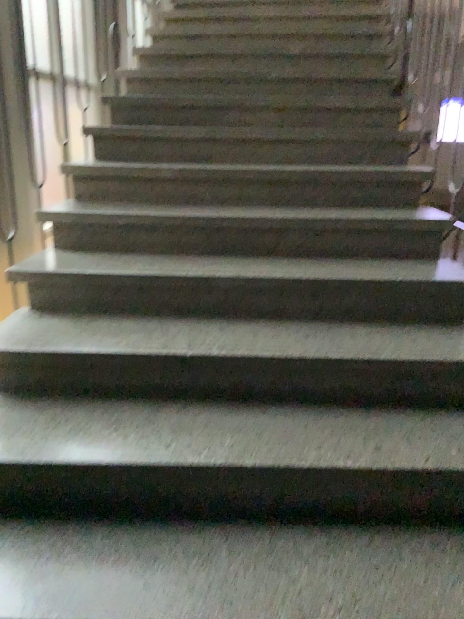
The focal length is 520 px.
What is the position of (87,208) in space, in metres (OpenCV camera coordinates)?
(-0.62, -0.41, 2.21)

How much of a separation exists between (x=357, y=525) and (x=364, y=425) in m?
0.27

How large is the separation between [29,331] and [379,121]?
2.05 m

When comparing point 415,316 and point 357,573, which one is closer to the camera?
point 357,573

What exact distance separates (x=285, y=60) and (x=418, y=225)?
5.94 feet

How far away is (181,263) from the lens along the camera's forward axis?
76.7 inches

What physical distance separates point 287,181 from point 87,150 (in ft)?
3.39

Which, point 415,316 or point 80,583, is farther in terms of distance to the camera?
point 415,316

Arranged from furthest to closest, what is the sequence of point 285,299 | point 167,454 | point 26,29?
point 26,29 → point 285,299 → point 167,454

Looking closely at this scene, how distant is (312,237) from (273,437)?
3.12ft

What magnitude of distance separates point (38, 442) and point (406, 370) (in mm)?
1052

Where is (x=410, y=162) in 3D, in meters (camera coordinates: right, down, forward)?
(0.83, -0.65, 2.39)

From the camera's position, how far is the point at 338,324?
1.78 metres

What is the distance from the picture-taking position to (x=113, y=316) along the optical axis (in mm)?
1781

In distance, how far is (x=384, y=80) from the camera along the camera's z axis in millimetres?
2973

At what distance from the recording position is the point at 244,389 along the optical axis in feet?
5.09

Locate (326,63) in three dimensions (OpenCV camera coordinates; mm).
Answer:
(597, -1504, 3240)

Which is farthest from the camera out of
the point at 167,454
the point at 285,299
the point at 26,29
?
the point at 26,29

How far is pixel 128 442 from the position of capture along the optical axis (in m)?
1.36

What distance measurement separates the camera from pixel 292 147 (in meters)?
2.58

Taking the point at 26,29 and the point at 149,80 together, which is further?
the point at 149,80

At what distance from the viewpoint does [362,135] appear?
8.61ft

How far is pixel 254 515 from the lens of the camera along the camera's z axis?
1.33 metres
